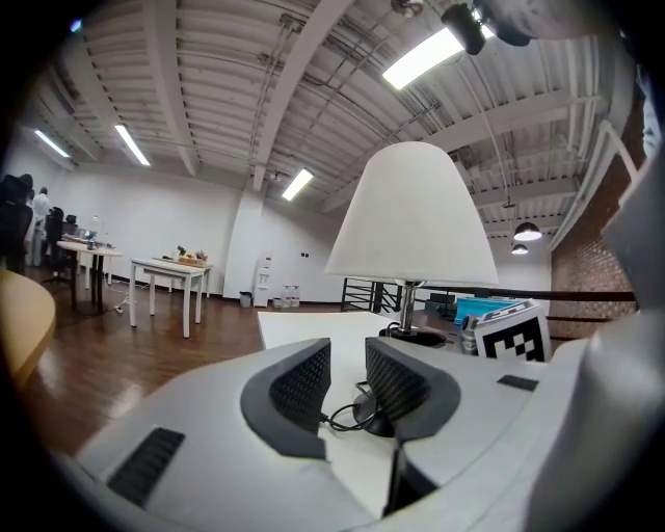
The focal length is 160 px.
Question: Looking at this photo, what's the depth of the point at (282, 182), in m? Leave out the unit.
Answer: 3.230

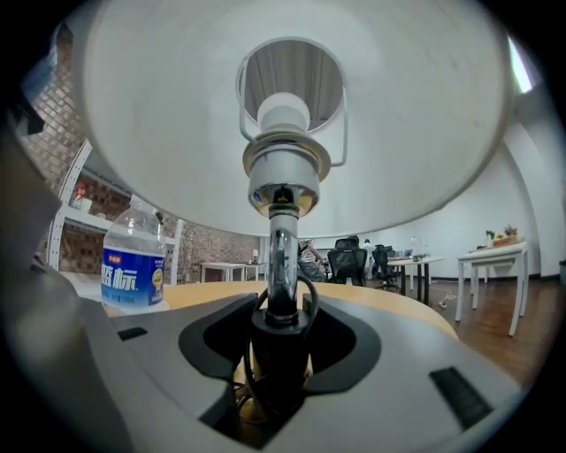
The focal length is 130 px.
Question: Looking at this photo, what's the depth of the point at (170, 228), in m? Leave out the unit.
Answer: 1.486

